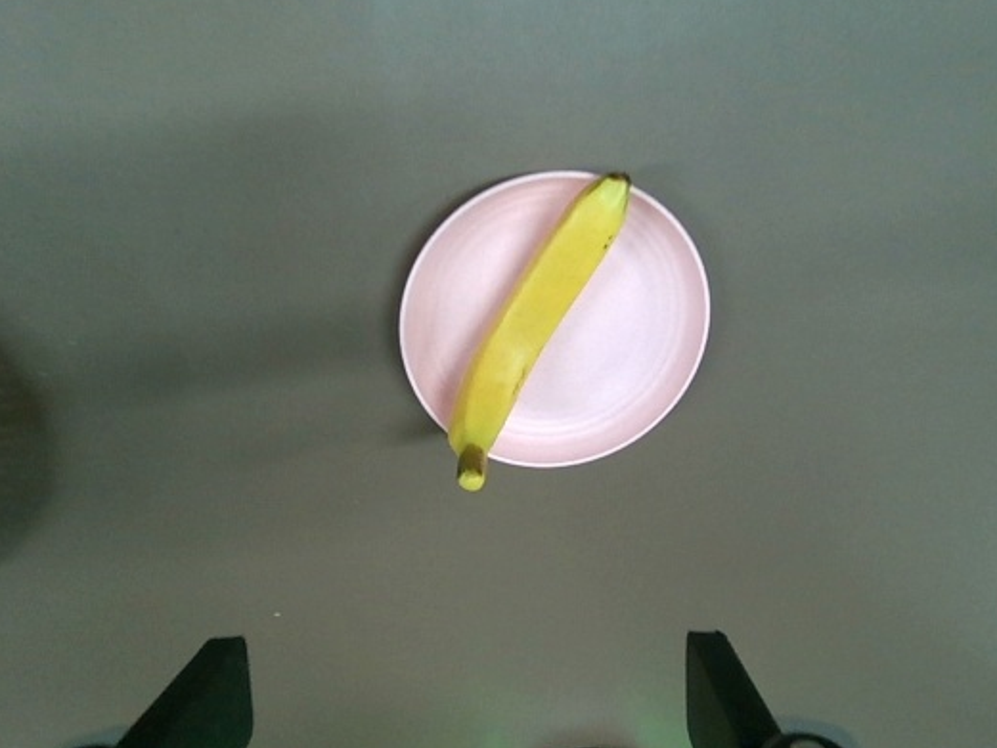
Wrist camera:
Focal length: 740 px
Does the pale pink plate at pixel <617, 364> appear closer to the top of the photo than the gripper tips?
yes

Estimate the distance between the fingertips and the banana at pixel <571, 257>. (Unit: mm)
approx. 296mm

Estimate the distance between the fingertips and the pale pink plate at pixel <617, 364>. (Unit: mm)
approx. 353mm

